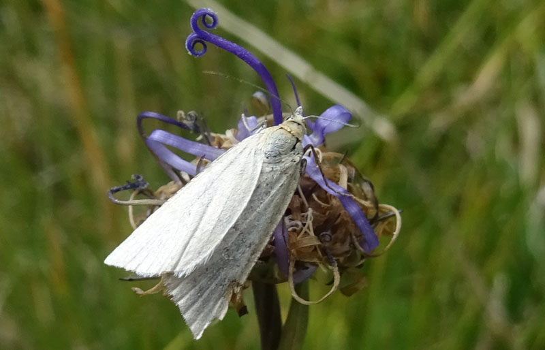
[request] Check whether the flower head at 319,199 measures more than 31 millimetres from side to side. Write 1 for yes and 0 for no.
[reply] 0
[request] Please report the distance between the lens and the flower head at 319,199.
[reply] approximately 56 millimetres
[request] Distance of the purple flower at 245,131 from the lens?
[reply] approximately 60 millimetres
